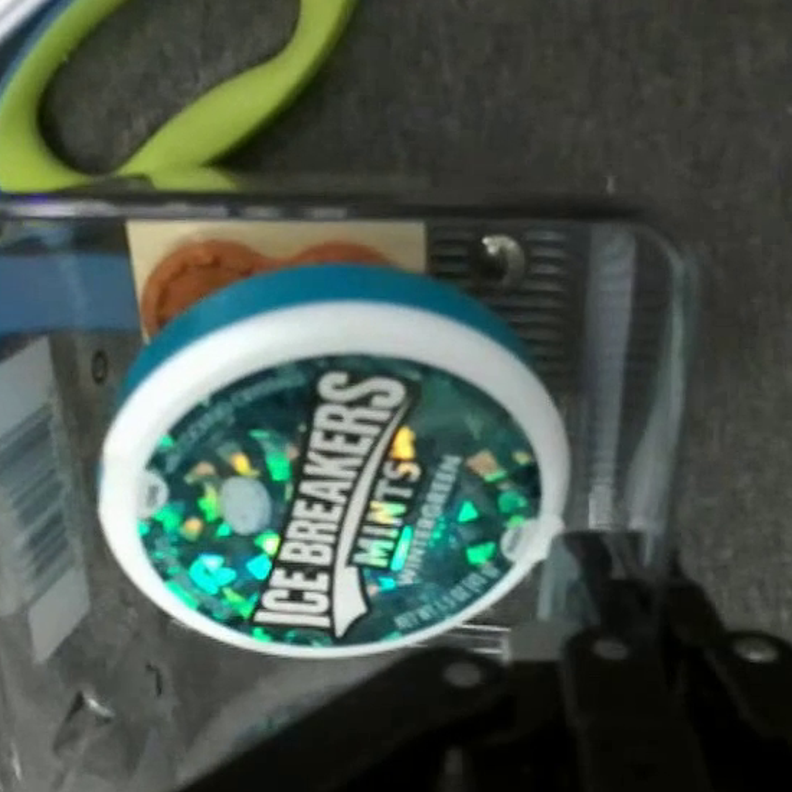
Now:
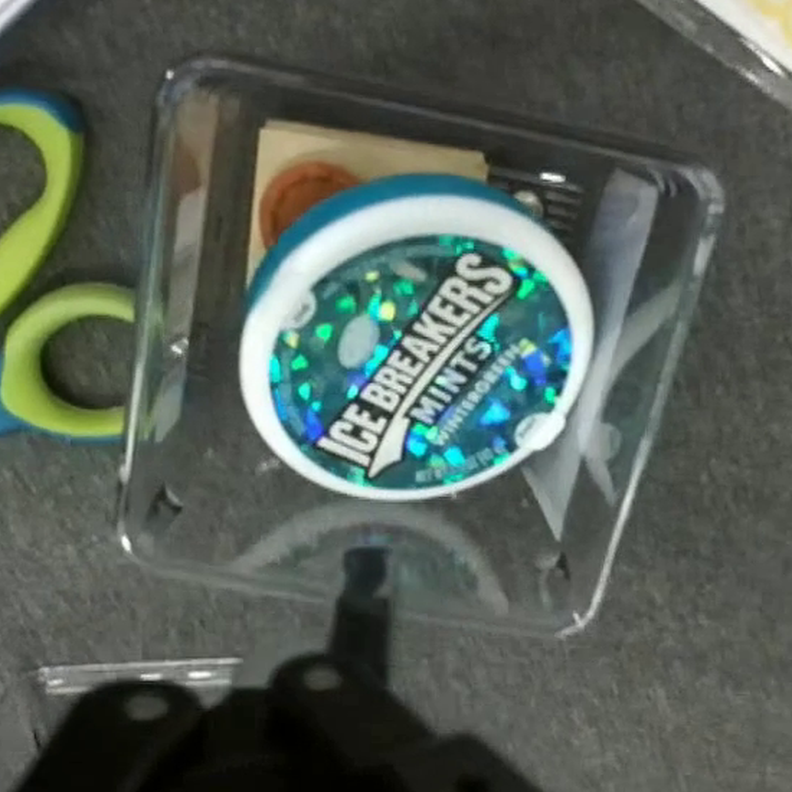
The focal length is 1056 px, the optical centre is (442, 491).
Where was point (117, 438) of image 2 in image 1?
hidden
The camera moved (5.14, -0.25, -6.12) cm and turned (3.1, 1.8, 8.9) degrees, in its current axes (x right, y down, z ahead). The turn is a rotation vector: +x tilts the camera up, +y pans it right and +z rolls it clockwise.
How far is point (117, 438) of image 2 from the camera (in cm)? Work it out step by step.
Match in image 1: hidden, so can't triangulate
Depth ≈ 28.5 cm
